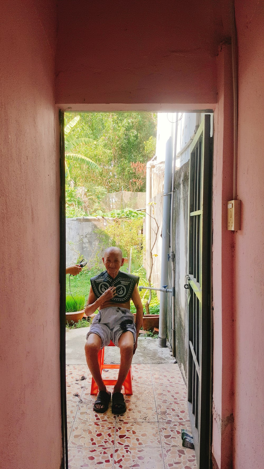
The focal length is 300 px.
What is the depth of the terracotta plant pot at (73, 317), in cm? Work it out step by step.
Edge pixels: (65, 318), (83, 315)
True size ≈ 29.5 cm
Size in the image = √((83 − 65)² + (318 − 315)²) = 18 px
Depth = focal length × true size ÷ size in the image = 300 × 29.5 ÷ 18 = 491.7 cm
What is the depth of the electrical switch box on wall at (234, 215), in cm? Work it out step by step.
Edge pixels: (233, 199), (233, 230)
True size ≈ 15.7 cm
Size in the image = 230 − 199 = 31 px
Depth = focal length × true size ÷ size in the image = 300 × 15.7 ÷ 31 = 151.9 cm
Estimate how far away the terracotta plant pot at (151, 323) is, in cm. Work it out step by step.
Edge pixels: (142, 322), (158, 322)
True size ≈ 24.8 cm
Size in the image = 158 − 142 = 16 px
Depth = focal length × true size ÷ size in the image = 300 × 24.8 ÷ 16 = 465.0 cm
